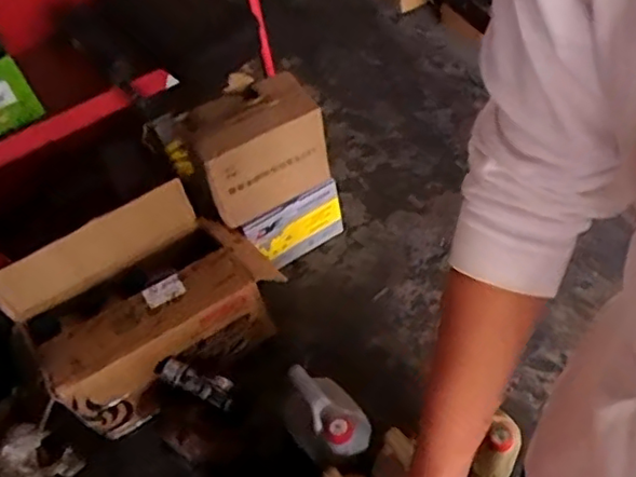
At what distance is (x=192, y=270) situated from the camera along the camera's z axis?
55.46 inches

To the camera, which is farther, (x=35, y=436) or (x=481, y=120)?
(x=35, y=436)

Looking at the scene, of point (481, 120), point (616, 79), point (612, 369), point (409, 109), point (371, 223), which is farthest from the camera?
point (409, 109)

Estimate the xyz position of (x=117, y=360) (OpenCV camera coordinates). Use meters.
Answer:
(-0.384, 0.239, 1.327)

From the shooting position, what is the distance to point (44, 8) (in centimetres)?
137.3

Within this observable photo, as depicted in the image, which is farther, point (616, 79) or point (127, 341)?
point (127, 341)

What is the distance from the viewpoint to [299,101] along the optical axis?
1.443 m

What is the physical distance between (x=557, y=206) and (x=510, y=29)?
134 mm

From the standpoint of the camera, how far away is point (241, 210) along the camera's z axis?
1494 mm

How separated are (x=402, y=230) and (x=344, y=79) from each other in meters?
0.664

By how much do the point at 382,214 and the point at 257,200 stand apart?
0.406 meters

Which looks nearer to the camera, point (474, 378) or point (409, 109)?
point (474, 378)

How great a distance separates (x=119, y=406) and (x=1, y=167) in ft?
1.788

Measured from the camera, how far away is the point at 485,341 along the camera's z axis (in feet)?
1.556

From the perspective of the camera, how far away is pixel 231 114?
143.9cm

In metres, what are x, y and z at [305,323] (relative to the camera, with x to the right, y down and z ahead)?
(-0.028, 0.212, 1.640)

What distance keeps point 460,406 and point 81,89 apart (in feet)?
4.043

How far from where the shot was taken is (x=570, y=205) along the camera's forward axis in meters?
0.429

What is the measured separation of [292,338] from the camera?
161.8cm

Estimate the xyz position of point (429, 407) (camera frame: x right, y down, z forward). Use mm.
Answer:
(85, 128, 486)

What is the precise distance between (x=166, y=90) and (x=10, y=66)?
1.073 ft

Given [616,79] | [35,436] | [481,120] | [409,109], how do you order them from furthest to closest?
1. [409,109]
2. [35,436]
3. [481,120]
4. [616,79]

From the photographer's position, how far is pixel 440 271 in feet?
5.220
